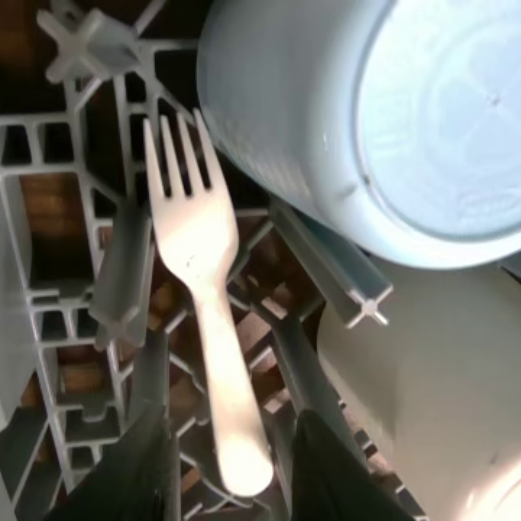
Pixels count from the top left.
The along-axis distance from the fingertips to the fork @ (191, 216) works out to 6.4 cm.
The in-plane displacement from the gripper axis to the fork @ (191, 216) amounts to 1.0 cm left and 2.4 cm up.
